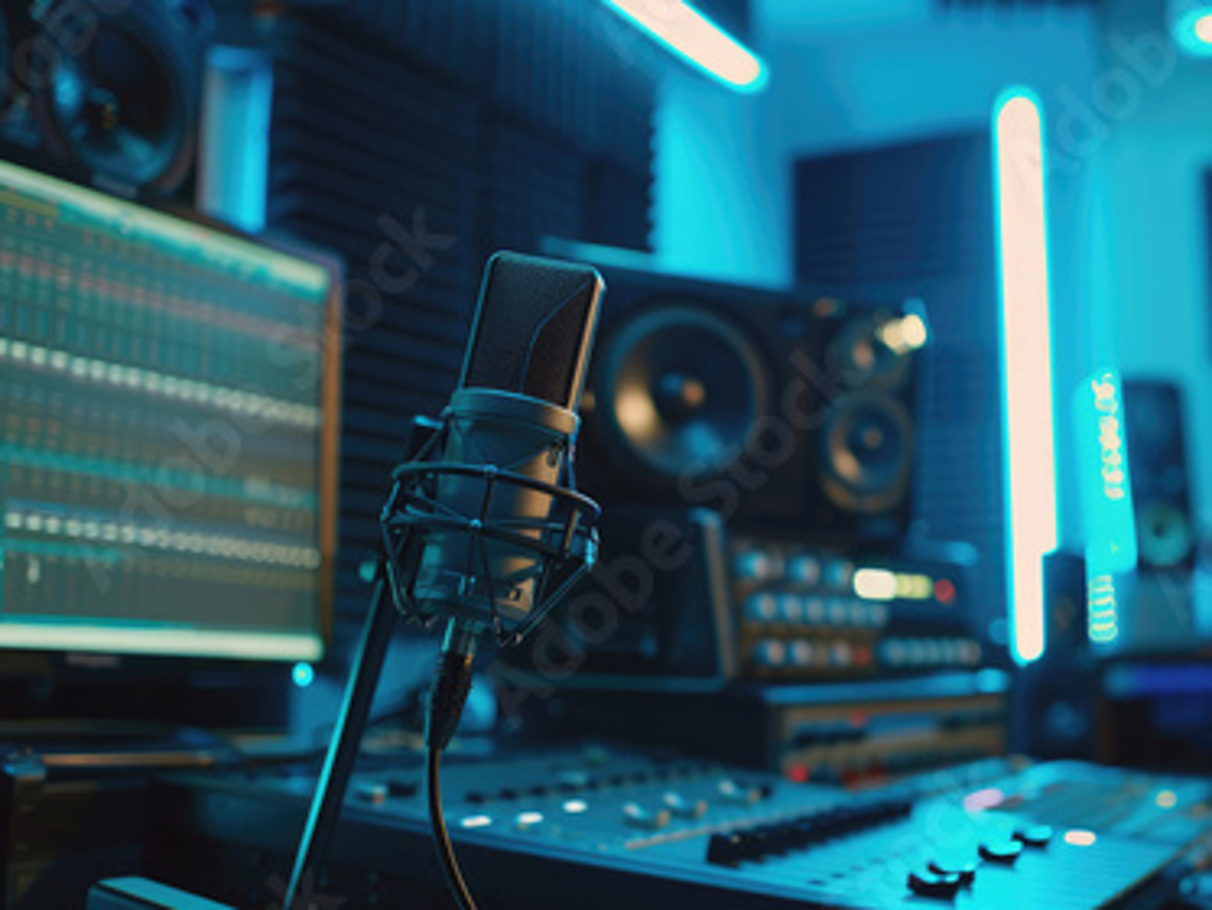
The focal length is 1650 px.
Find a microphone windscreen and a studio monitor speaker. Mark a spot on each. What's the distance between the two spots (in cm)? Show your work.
Microphone windscreen: at (534, 329), depth ≈ 82.6 cm
Studio monitor speaker: at (755, 407), depth ≈ 143.2 cm
Offset in the image plane ≈ 12.6 cm
Depth offset = 143.2 − 82.6 = 60.6 cm
Total distance = √(offset in the image plane² + depth offset²) = √(12.6² + 60.6²) = 61.9 cm
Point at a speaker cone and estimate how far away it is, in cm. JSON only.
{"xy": [680, 391], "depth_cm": 141.5}
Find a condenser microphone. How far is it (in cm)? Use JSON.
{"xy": [502, 463], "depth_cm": 81.4}
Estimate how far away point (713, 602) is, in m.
1.267
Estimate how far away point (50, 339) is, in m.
1.047
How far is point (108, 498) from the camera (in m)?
1.070
